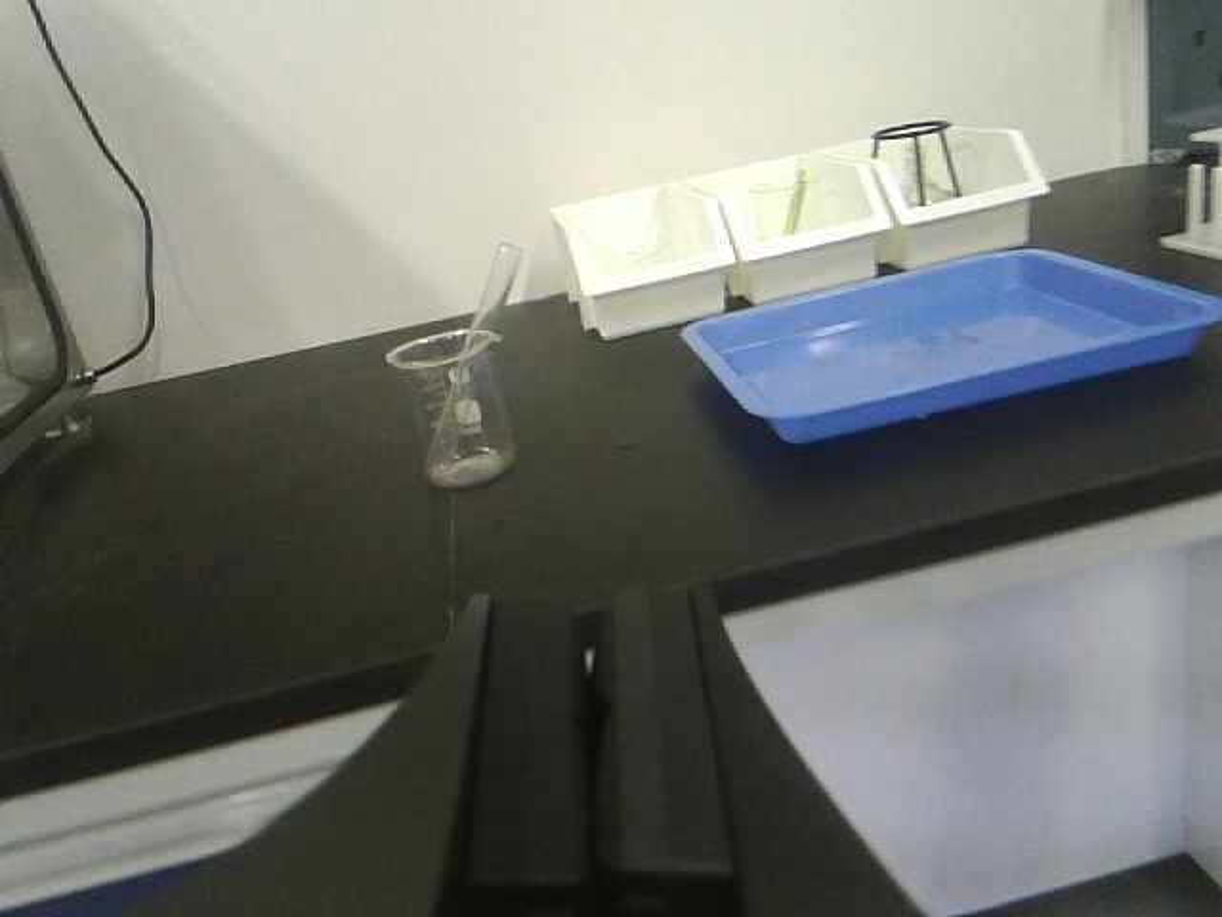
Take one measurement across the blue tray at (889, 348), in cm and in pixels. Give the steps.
Actual size ≈ 32.7 cm
Edge pixels: (725, 387), (1170, 284)
Apparent size = √((1170 − 725)² + (387 − 284)²) = 457 px
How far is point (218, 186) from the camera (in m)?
1.099
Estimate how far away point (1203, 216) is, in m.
0.822
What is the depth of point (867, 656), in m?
0.963
